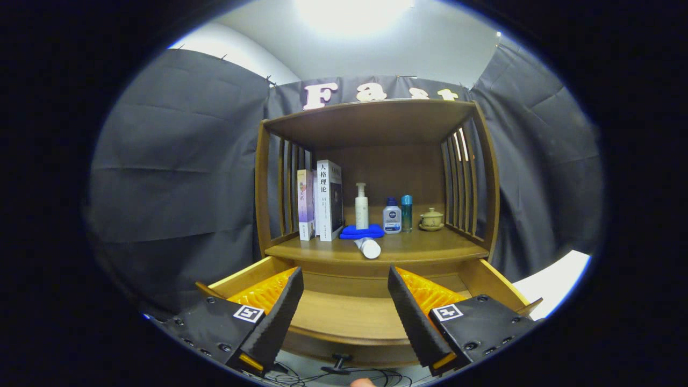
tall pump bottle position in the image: (362, 207)
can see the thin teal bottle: Yep.
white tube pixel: (369, 248)
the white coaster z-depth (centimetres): Not in frame.
